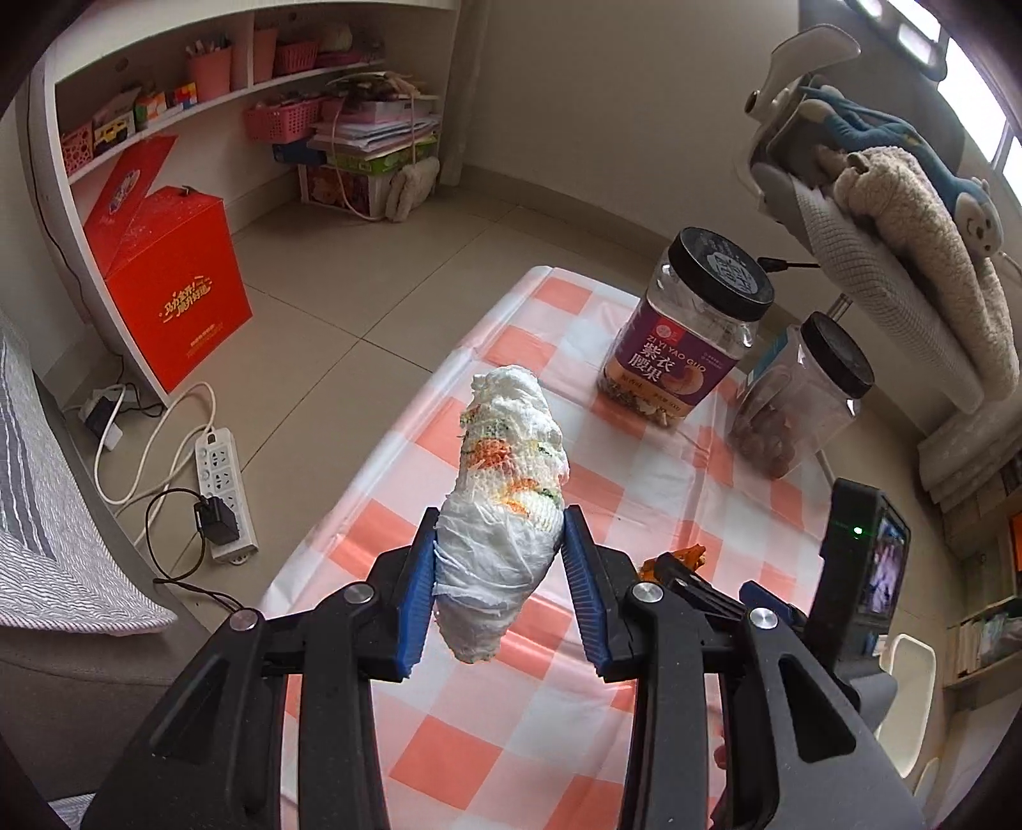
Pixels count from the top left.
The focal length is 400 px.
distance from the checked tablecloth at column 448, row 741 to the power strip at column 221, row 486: 19.0 in
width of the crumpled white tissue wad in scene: 1.4 in
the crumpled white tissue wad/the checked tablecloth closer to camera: the crumpled white tissue wad
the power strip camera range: 18.4 in
